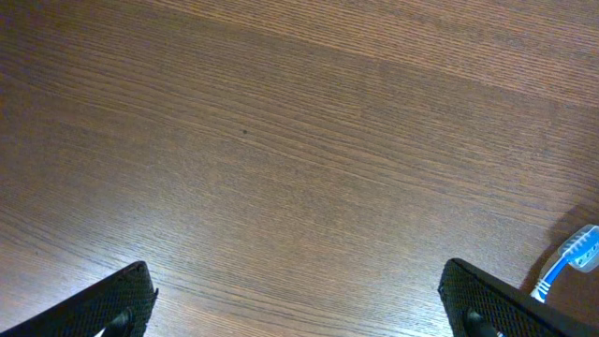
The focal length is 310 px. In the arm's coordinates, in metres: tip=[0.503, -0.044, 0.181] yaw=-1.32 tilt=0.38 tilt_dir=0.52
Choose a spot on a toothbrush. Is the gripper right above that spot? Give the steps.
Toothbrush: at (567, 261)
Going straight down, the gripper lands at: (321, 187)
Offset right in the image ≈ 0.210 m
Offset up in the image ≈ -0.056 m
Image right, in the arm's axes = (cos(yaw), sin(yaw)) = (cos(-1.32), sin(-1.32)) = (0.248, -0.969)
Image up, in the arm's axes = (-sin(yaw), cos(yaw)) = (0.969, 0.248)
Move = offset right * image right + offset up * image up = 0.210 * (0.248, -0.969) + (-0.056) * (0.969, 0.248) = (-0.002, -0.217) m
New position = tip + move = (0.503, -0.044) + (-0.002, -0.217) = (0.501, -0.261) m
Length of the move = sqrt((-0.002)^2 + (-0.217)^2) = 0.217 m
Lined up (within 0.02 m)? 0.217 >= 0.02, so no
